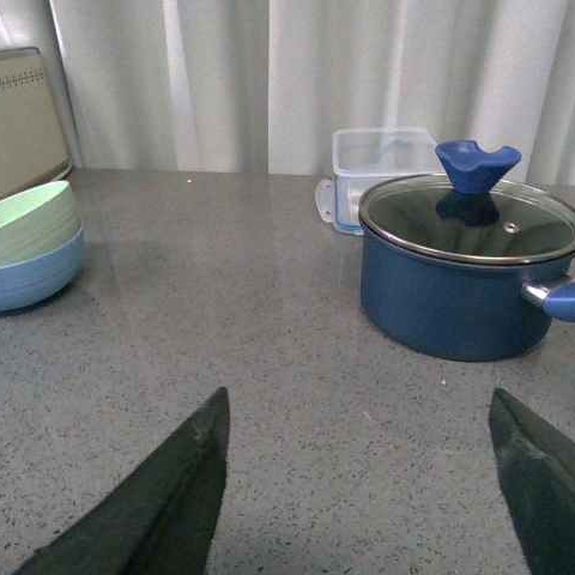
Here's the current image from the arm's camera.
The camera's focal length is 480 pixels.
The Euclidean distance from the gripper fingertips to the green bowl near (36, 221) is 373 mm.
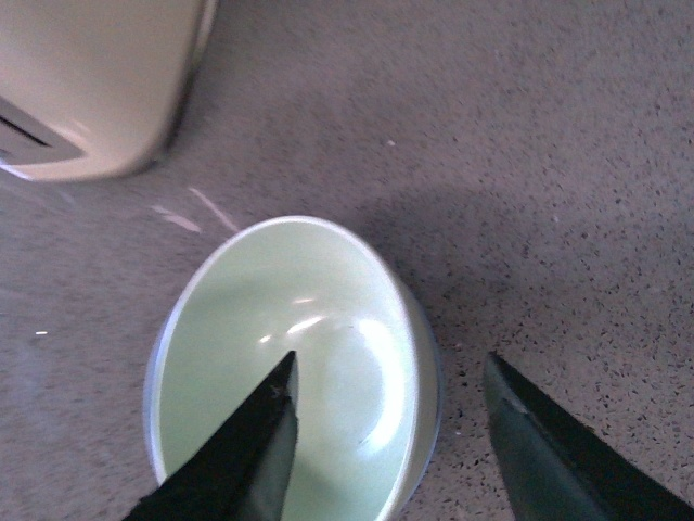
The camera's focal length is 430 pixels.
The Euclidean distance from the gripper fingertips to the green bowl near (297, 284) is 141 mm.
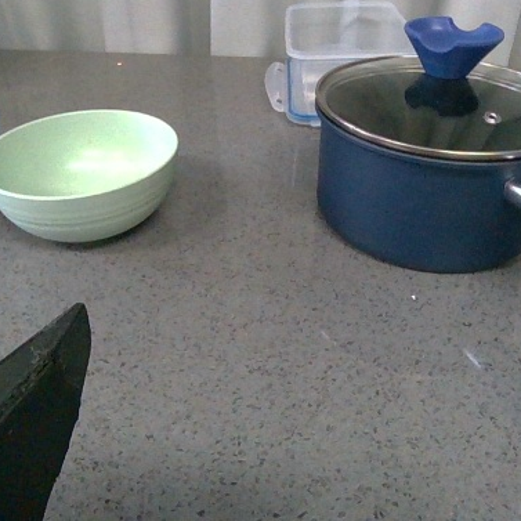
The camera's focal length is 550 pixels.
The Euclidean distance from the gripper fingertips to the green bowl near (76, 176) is 376 mm.
